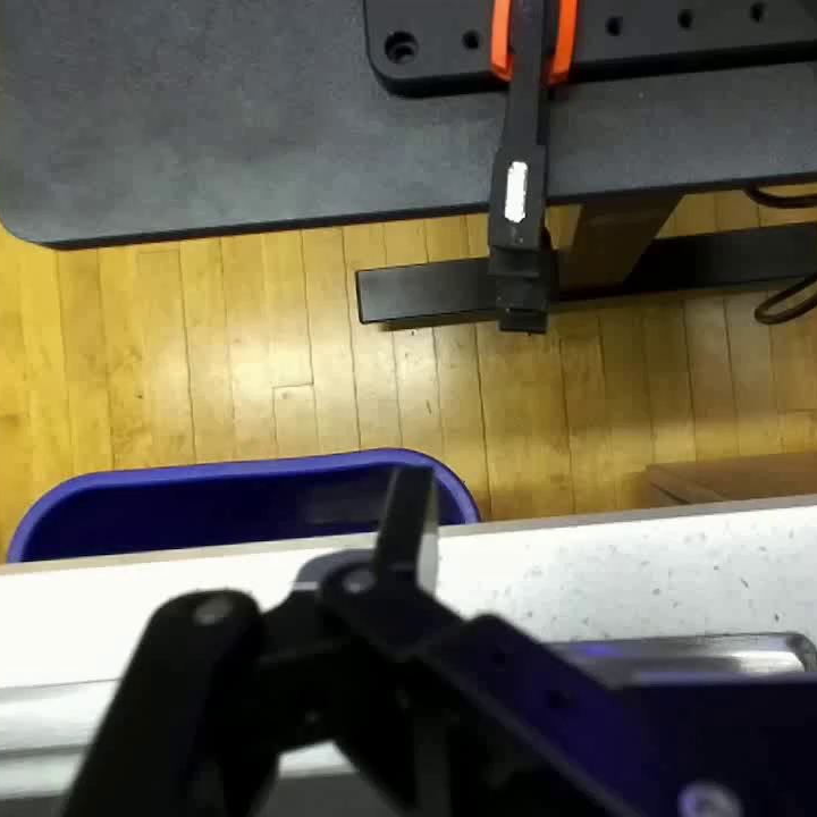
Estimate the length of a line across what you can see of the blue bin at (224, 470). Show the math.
Physical size ≈ 35.8 cm
Edge pixels: (21, 521), (463, 483)
Size in pixels = √((463 − 21)² + (521 − 483)²) = 444 px
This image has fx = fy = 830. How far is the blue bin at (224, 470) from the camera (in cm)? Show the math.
Depth = focal length × physical size ÷ size in pixels = 830 × 35.8 ÷ 444 = 66.9 cm
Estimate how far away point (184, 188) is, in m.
0.307
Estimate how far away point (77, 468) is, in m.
1.167
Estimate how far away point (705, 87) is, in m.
0.302
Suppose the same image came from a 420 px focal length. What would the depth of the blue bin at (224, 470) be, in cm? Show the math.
Depth = focal length × physical size ÷ size in pixels = 420 × 35.8 ÷ 444 = 33.9 cm
